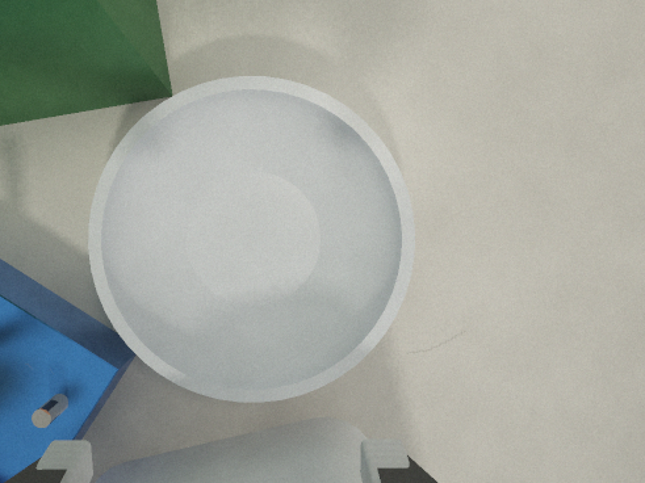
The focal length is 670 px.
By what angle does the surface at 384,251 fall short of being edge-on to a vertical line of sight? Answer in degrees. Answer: 35
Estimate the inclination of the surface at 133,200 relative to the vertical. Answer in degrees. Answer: 42
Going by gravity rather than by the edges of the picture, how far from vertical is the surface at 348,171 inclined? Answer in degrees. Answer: 48
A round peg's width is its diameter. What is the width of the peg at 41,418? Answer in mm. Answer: 6
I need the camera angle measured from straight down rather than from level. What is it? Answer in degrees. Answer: 5
